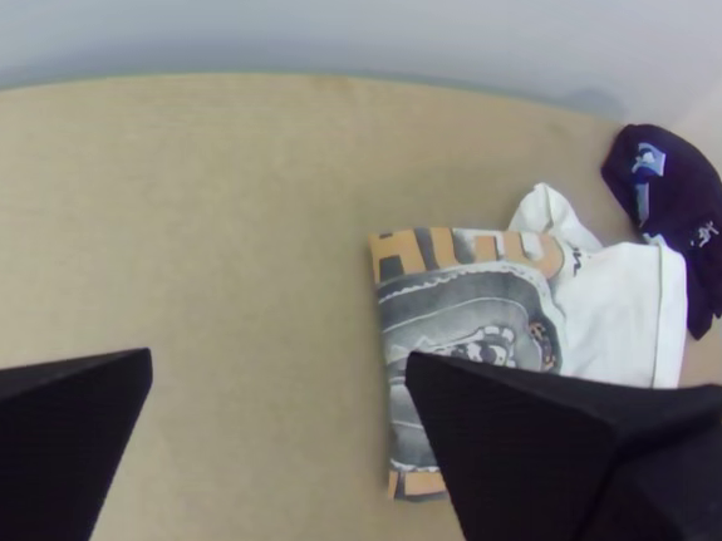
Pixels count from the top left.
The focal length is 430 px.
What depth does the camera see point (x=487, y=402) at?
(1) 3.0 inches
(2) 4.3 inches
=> 1
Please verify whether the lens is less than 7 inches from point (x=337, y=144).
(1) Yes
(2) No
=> 2
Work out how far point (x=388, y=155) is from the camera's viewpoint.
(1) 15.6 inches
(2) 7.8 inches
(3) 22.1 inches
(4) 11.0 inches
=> 1
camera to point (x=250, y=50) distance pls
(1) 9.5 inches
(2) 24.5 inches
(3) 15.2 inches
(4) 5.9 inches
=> 3
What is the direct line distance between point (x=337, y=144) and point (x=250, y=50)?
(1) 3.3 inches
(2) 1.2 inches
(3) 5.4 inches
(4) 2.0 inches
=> 3
